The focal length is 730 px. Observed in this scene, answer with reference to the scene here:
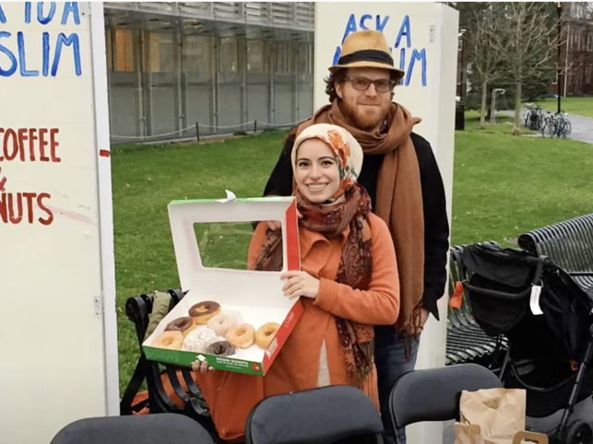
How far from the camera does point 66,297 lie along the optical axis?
9.03ft

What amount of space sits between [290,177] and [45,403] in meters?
1.31

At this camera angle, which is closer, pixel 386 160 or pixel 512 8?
pixel 386 160

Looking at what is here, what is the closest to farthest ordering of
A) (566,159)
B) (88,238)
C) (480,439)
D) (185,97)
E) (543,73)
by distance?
1. (480,439)
2. (88,238)
3. (566,159)
4. (185,97)
5. (543,73)

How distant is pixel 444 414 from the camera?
2652 mm

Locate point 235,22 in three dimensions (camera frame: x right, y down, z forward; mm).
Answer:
(-1863, -6109, 22209)

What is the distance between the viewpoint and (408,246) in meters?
2.80

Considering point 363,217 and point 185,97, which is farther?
point 185,97

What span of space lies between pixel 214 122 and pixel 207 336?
22481 mm

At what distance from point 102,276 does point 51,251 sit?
0.70 feet

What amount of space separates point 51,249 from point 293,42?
25.4 m

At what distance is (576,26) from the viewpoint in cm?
3222

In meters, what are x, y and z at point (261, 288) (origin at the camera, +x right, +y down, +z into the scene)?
(-0.12, 0.23, 2.47)

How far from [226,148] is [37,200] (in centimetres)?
1761

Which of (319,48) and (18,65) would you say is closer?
(18,65)

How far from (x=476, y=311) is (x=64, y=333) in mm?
2497

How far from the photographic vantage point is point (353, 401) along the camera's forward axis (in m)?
2.41

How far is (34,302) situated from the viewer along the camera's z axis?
2766mm

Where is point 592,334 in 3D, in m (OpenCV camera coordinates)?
(1.68, 0.64, 4.17)

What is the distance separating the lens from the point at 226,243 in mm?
2514

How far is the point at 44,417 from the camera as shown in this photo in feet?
9.32

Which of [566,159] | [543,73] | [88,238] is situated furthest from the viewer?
[543,73]

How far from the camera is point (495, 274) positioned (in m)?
4.25
